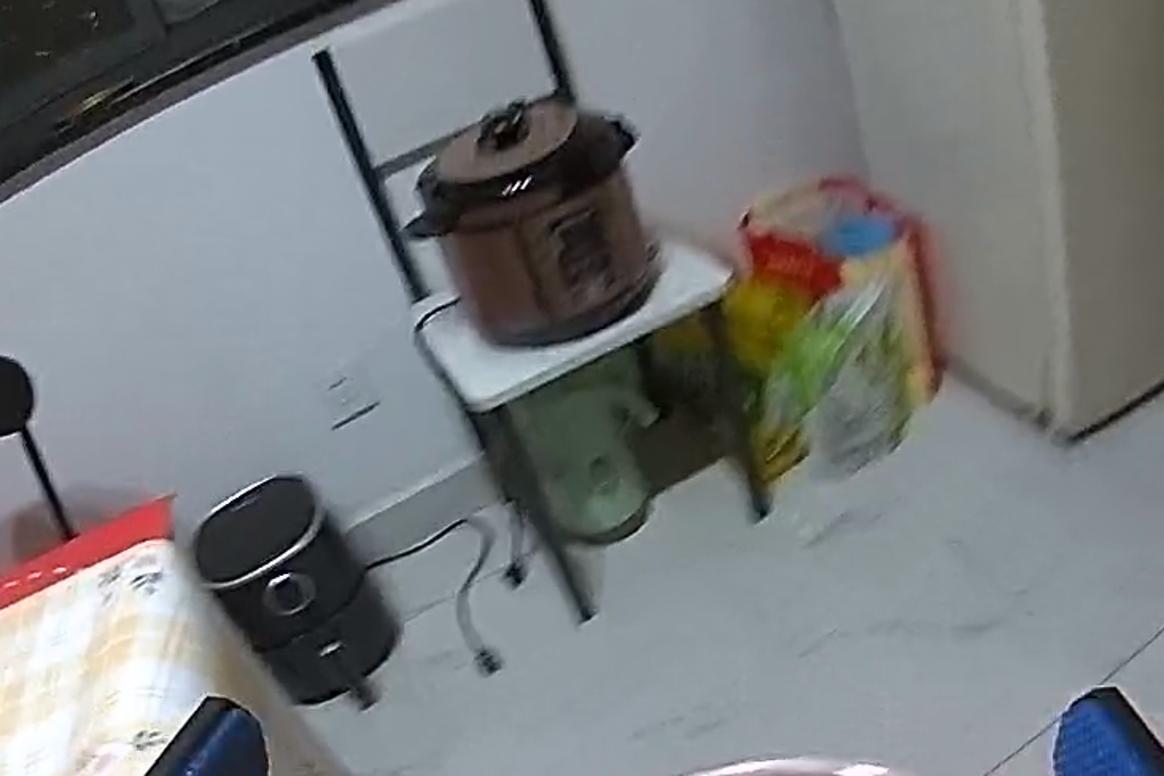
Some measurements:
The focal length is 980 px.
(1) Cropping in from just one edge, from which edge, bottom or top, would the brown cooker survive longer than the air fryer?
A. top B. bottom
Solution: B.
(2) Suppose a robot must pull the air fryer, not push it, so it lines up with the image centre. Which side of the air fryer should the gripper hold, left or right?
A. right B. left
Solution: A.
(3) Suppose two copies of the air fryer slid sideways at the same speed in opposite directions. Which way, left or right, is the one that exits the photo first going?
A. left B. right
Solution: A.
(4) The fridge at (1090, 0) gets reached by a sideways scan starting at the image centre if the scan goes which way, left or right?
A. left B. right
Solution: B.
